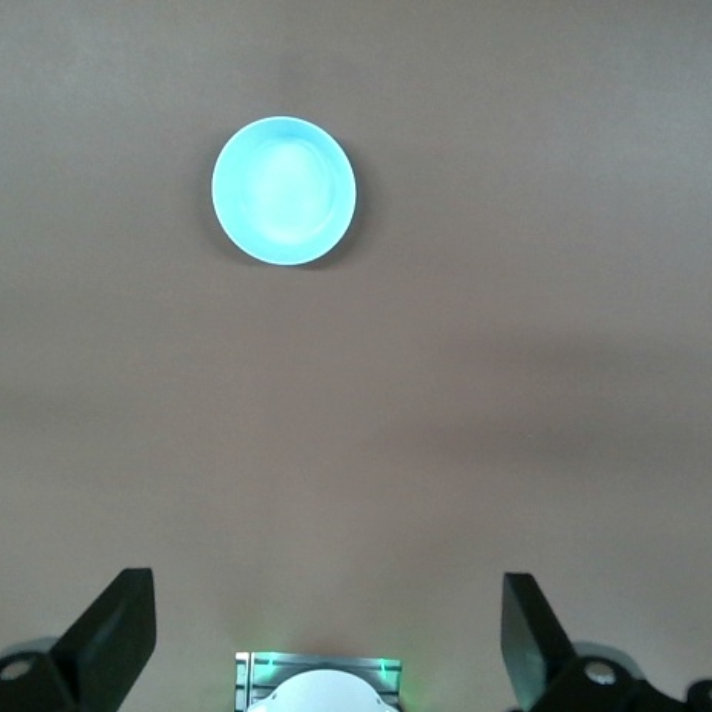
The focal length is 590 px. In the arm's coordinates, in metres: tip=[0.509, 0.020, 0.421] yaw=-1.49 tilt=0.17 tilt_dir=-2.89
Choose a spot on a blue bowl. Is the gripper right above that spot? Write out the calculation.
Blue bowl: pixel (282, 175)
Spot straight below the gripper: (343, 309)
Error right in the picture ≈ -0.051 m
Error up in the picture ≈ 0.124 m
Picture right, in the arm's axes = (cos(yaw), sin(yaw)) = (cos(-1.49), sin(-1.49)) = (0.081, -0.997)
Picture up, in the arm's axes = (-sin(yaw), cos(yaw)) = (0.997, 0.081)
Move = error right × picture right + error up × picture up = -0.051 × (0.081, -0.997) + 0.124 × (0.997, 0.081) = (0.119, 0.061) m
Target = tip + move = (0.509, 0.020) + (0.119, 0.061) = (0.628, 0.081) m
Distance to move = √(0.119² + 0.061²) = 0.134 m
Lined up (within 0.02 m)? 0.134 ≥ 0.02, so no
